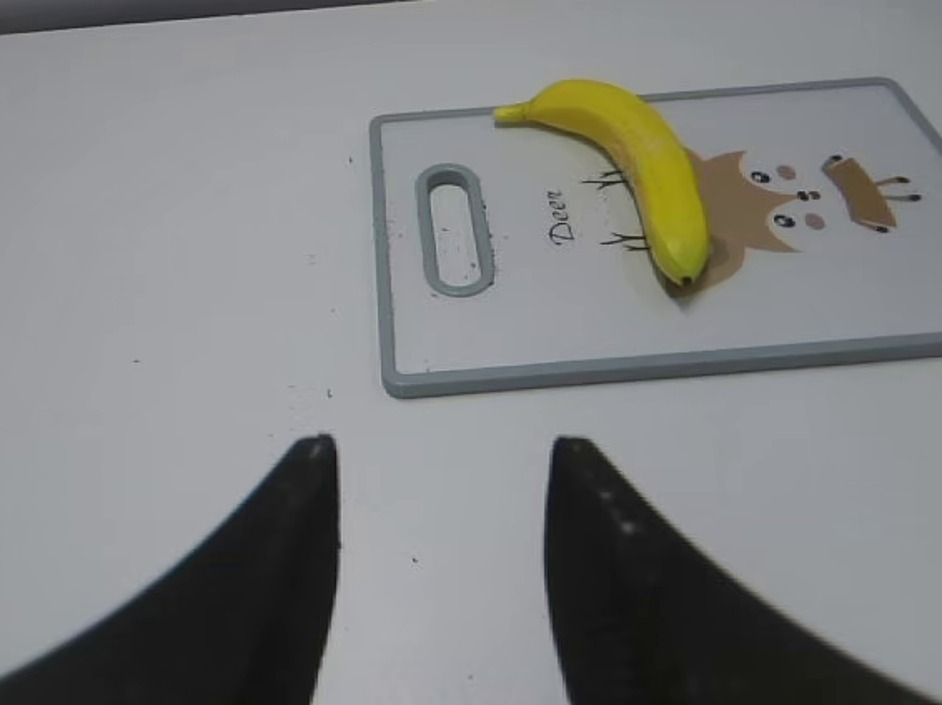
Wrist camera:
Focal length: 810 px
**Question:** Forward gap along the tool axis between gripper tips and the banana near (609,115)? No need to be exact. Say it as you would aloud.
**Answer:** Forty centimetres

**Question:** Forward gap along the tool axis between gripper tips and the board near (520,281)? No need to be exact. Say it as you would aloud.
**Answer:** Thirty-two centimetres

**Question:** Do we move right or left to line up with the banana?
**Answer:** Right

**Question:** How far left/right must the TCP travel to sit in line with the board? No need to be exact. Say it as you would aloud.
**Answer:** Five centimetres to the right

